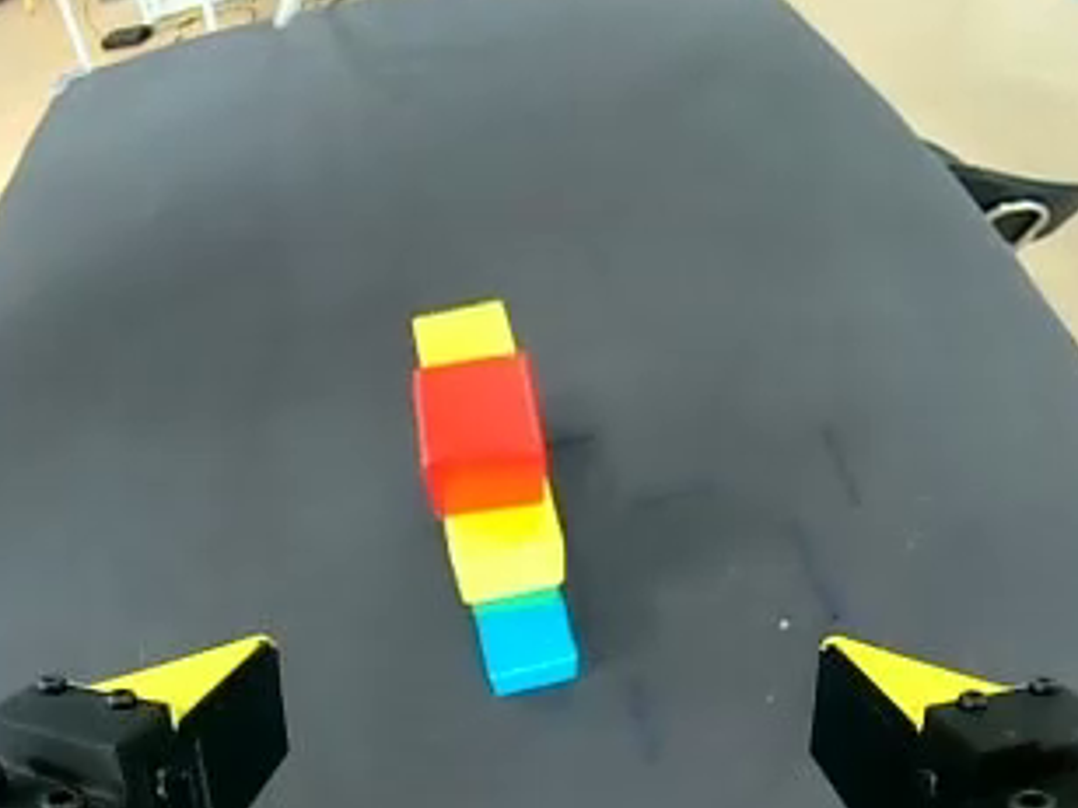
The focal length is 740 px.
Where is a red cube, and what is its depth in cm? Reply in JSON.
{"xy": [477, 424], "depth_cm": 18.0}
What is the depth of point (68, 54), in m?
2.320
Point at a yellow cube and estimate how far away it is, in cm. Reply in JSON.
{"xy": [509, 554], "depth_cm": 19.8}
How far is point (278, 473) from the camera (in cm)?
30.5
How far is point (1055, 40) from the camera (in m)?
2.379
